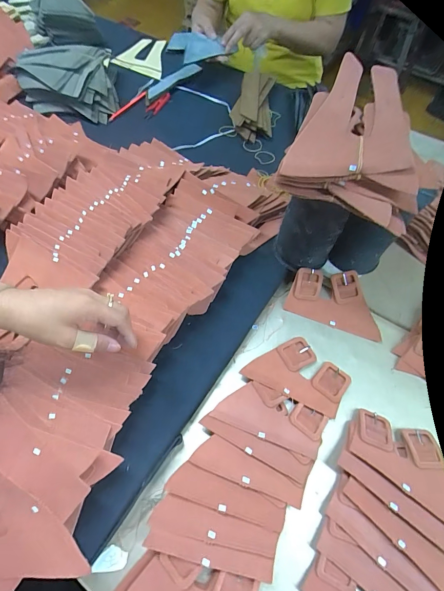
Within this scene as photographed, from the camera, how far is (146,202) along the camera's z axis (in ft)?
1.698

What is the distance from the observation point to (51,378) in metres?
0.413

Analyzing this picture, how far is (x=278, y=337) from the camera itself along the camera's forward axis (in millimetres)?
534

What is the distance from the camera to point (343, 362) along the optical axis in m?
0.519

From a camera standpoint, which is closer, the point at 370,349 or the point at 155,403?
the point at 155,403

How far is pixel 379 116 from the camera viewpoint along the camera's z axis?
1.283 ft

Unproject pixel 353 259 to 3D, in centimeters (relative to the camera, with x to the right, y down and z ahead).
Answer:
(21.8, -5.9, 54.4)

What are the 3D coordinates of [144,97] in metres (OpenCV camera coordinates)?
(-0.183, -0.470, 0.776)

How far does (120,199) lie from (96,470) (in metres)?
0.390

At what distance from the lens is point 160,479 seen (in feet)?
1.402

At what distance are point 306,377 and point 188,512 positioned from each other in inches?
9.51

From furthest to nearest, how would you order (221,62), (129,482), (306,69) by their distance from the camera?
(306,69) > (221,62) > (129,482)

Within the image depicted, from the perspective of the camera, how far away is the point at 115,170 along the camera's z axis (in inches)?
22.99

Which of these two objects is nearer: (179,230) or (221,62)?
(179,230)

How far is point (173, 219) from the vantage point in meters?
0.537

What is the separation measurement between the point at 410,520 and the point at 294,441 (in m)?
0.154

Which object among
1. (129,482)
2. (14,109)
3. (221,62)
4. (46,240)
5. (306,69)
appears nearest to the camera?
(129,482)

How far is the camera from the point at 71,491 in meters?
0.352

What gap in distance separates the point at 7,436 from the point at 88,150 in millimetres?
509

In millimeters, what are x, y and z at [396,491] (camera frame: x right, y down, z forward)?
(213, 240, 400)

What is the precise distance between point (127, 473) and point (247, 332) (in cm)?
25.9

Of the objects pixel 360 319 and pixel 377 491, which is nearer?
pixel 377 491

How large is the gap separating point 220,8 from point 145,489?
1254 millimetres
